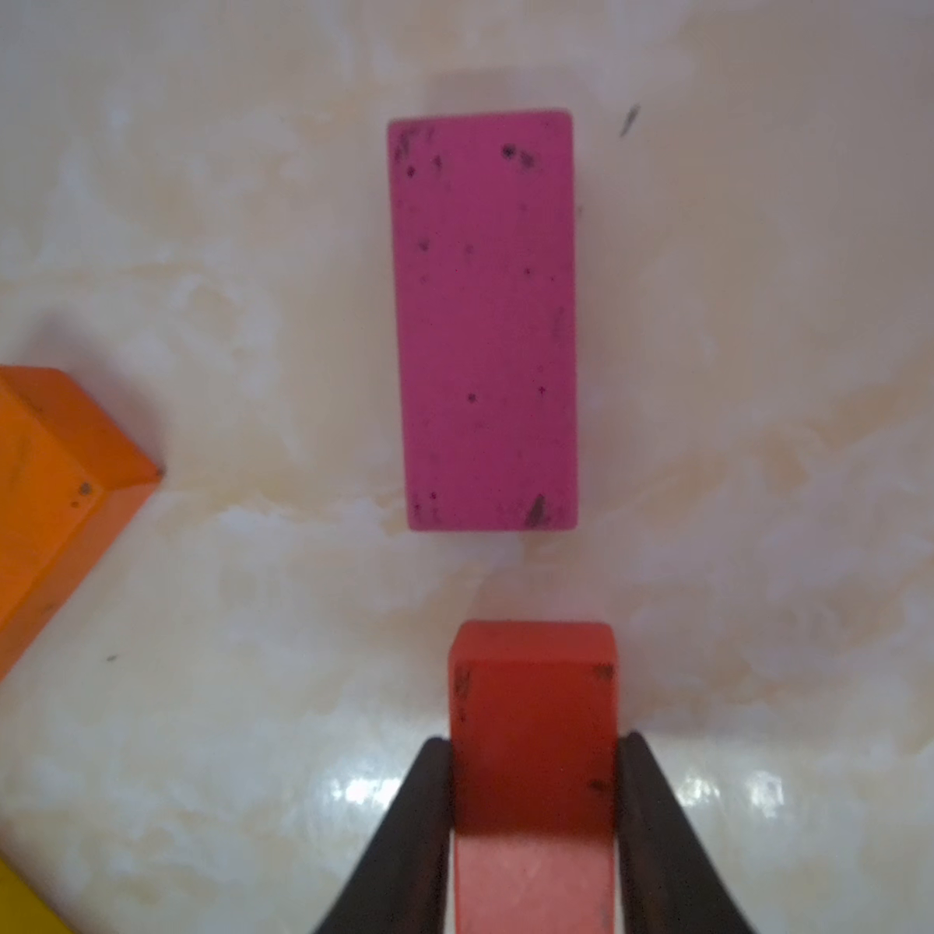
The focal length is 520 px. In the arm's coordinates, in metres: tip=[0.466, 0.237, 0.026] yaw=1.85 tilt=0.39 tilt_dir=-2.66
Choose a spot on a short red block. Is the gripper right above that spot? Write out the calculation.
Short red block: at (534, 703)
Going straight down, the gripper lands at: (525, 767)
Gap right in the image ≈ 0.002 m
Gap up in the image ≈ 0.015 m
Image right, in the arm's axes = (cos(yaw), sin(yaw)) = (cos(1.85), sin(1.85)) = (-0.276, 0.961)
Image up, in the arm's axes = (-sin(yaw), cos(yaw)) = (-0.961, -0.276)
Move = gap right * image right + gap up * image up = 0.002 * (-0.276, 0.961) + 0.015 * (-0.961, -0.276) = (-0.015, -0.002) m
Target = tip + move = (0.466, 0.237) + (-0.015, -0.002) = (0.451, 0.235) m
Length of the move = sqrt((-0.015)^2 + (-0.002)^2) = 0.015 m
Lined up (within 0.02 m)? 0.015 < 0.02, so yes
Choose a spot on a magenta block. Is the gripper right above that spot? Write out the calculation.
Magenta block: at (486, 321)
Going straight down, the gripper lands at: (525, 767)
Gap right in the image ≈ -0.006 m
Gap up in the image ≈ 0.073 m
Image right, in the arm's axes = (cos(yaw), sin(yaw)) = (cos(1.85), sin(1.85)) = (-0.276, 0.961)
Image up, in the arm's axes = (-sin(yaw), cos(yaw)) = (-0.961, -0.276)
Move = gap right * image right + gap up * image up = -0.006 * (-0.276, 0.961) + 0.073 * (-0.961, -0.276) = (-0.068, -0.026) m
Target = tip + move = (0.466, 0.237) + (-0.068, -0.026) = (0.398, 0.211) m
Length of the move = sqrt((-0.068)^2 + (-0.026)^2) = 0.073 m
Lined up (within 0.02 m)? 0.073 >= 0.02, so no
